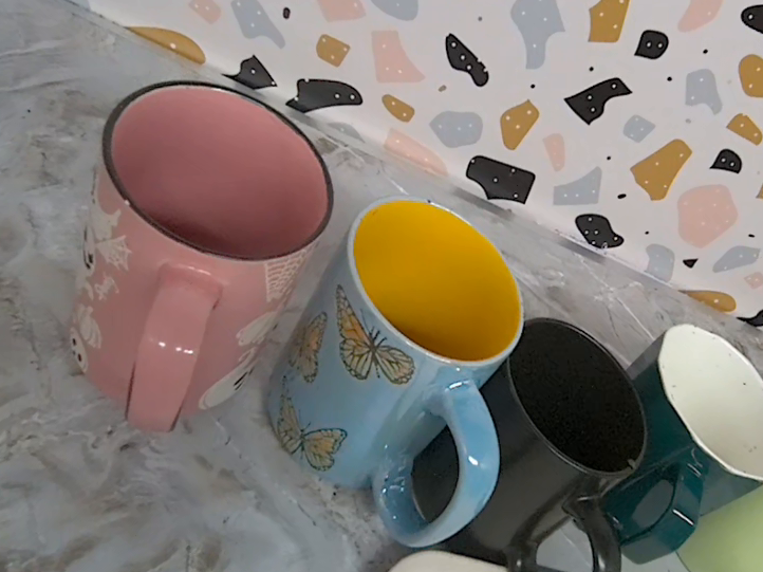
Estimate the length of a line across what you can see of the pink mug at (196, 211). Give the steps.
Actual span ≈ 13.4 cm
Edges: (106, 393), (253, 99)
Apparent span = sqrt((253 - 106)^2 + (393 - 99)^2) = 329 px
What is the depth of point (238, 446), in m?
0.34
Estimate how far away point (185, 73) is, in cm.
47.2
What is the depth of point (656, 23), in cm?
48.7
